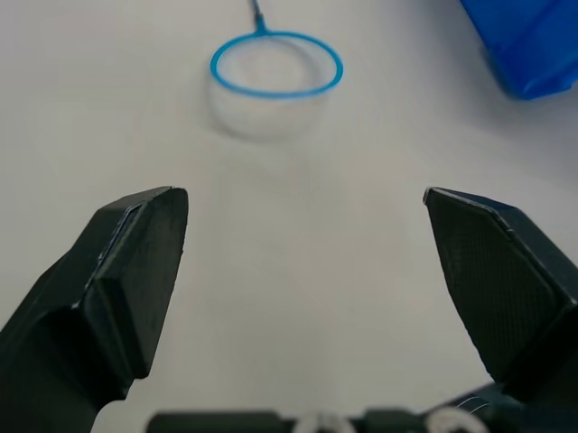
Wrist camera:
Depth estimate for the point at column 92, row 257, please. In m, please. 0.059 m.
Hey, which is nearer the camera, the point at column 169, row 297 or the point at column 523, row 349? The point at column 523, row 349.
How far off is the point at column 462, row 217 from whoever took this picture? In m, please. 0.081 m.
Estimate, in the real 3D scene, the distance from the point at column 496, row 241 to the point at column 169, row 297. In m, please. 0.071 m.
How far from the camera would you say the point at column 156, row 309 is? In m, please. 0.074 m.
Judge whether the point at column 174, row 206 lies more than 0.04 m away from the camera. Yes.
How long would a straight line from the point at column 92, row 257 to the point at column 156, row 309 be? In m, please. 0.020 m.
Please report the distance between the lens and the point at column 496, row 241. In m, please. 0.068 m.
